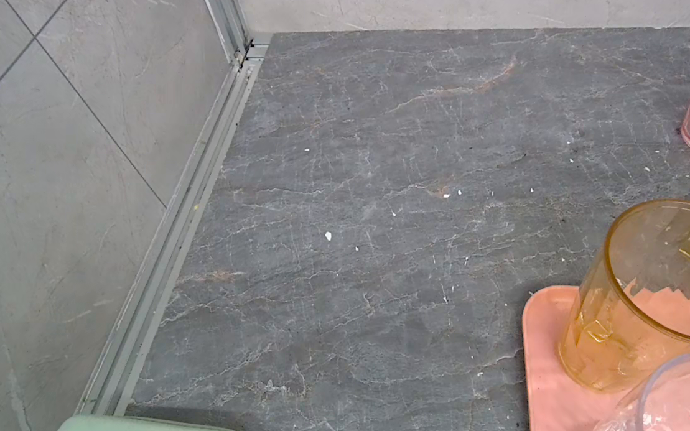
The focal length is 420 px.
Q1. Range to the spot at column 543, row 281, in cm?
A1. 36.7 centimeters

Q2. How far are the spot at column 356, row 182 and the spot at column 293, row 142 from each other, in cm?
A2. 10.0 centimeters

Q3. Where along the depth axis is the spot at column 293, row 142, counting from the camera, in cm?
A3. 51.5 centimeters

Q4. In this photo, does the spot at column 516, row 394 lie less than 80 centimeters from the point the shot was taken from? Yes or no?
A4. yes

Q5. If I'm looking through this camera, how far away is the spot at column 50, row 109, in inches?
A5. 15.5 inches

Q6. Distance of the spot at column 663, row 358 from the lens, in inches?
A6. 8.4 inches

